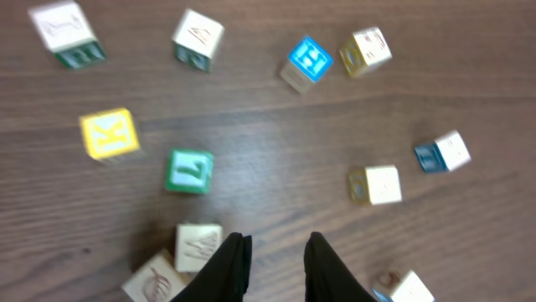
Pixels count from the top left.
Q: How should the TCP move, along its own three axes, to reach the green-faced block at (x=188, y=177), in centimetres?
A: 5.5 left, 2.8 down, 9.3 forward
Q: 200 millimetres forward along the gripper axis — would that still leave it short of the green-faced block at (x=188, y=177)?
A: no
